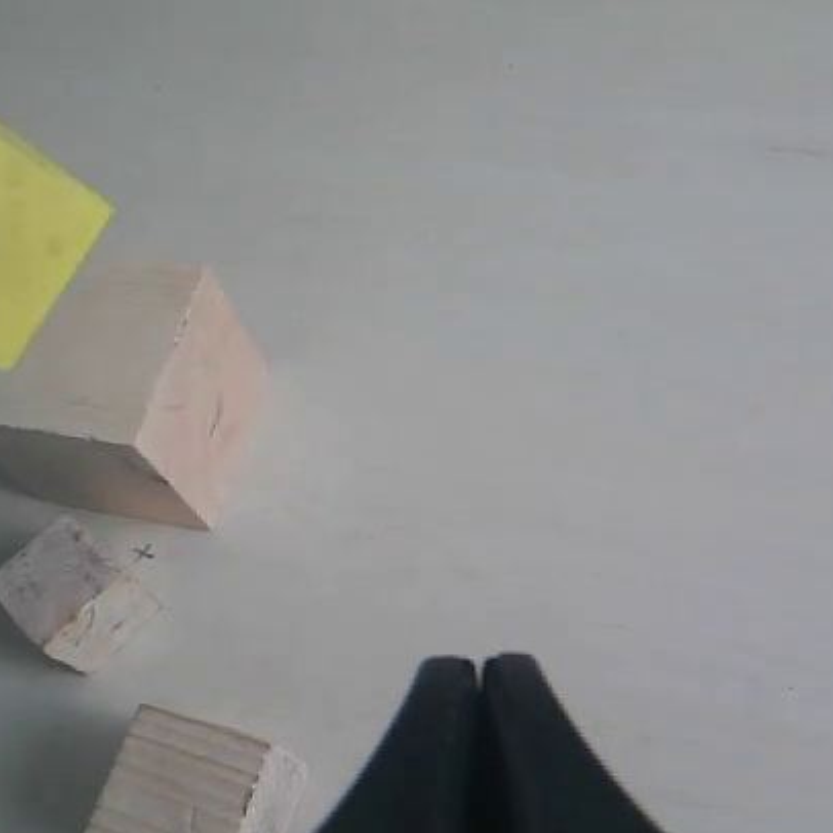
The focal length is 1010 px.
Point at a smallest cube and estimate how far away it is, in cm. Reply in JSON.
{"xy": [74, 602], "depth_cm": 37.6}
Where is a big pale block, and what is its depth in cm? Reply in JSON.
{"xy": [126, 409], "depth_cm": 36.2}
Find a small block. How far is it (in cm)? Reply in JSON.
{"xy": [197, 803], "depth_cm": 33.0}
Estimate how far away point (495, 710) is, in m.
0.10
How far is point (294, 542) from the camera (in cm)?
42.1
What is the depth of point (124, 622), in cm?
39.9
